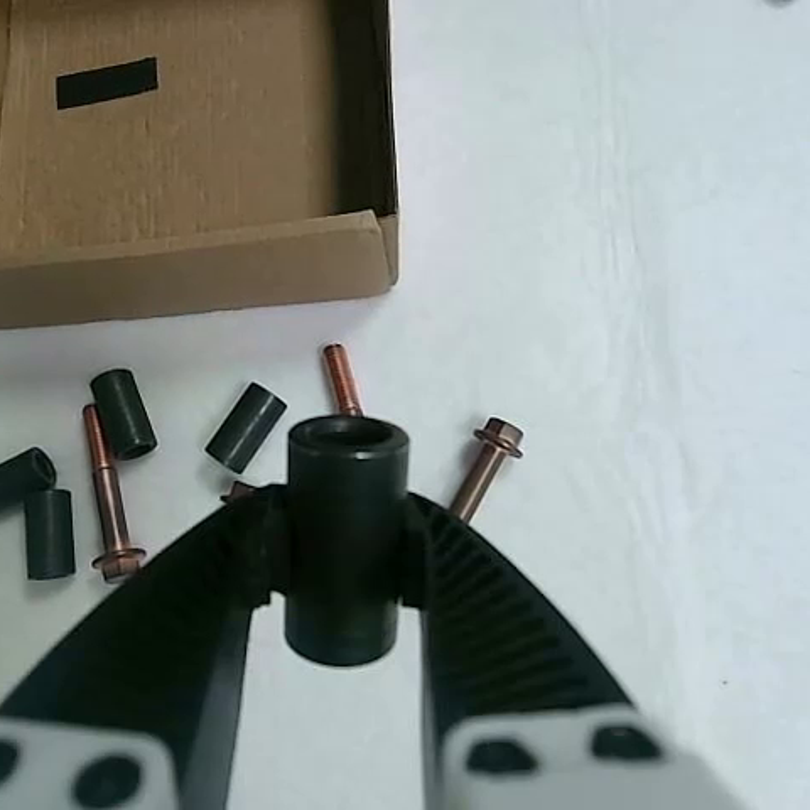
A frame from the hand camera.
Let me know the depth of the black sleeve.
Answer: From the viewpoint of this photo, the black sleeve is 0.125 m away.
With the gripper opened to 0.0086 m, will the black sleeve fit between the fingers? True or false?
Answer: false
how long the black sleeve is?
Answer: Measured along its longest side, the black sleeve is about 0.044 m.
